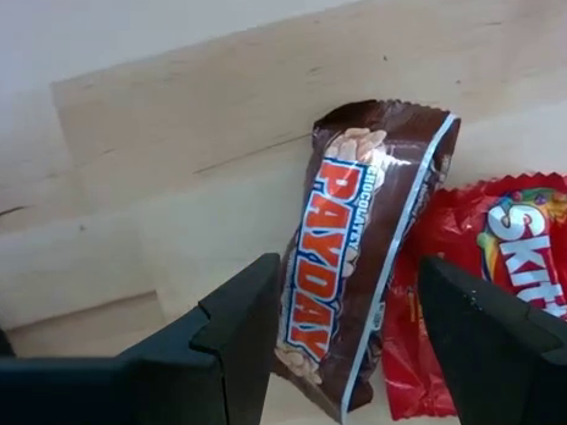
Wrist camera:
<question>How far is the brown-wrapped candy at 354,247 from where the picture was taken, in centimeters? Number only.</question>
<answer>10.6</answer>
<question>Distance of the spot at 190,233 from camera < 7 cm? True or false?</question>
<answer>false</answer>
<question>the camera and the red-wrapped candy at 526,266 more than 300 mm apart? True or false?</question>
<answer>false</answer>
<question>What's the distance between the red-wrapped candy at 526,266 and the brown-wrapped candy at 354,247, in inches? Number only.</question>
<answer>2.0</answer>
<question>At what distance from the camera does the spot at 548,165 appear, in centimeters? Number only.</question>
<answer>11.8</answer>
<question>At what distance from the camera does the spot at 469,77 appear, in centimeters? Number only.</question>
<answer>11.8</answer>
